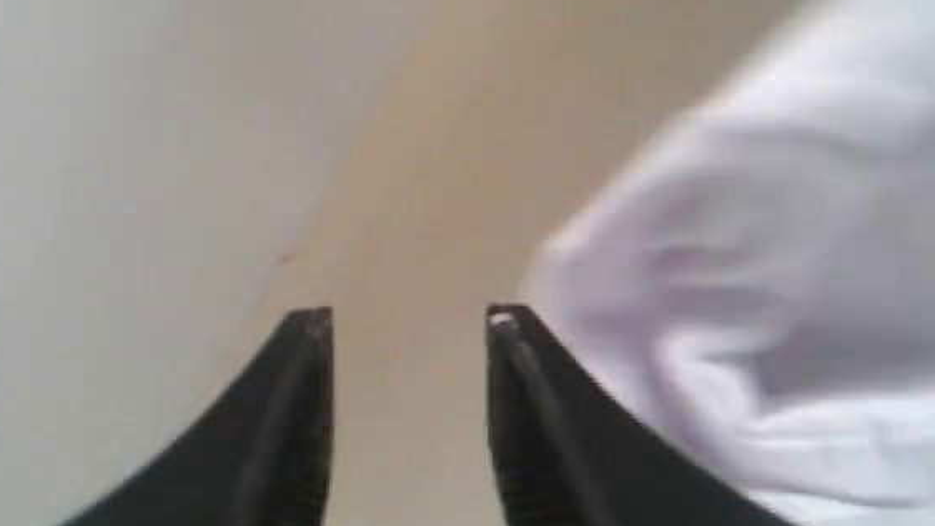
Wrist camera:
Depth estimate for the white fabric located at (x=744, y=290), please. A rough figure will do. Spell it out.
Thirty-one centimetres.
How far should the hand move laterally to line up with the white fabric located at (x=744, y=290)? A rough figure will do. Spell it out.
Right: thirteen centimetres.
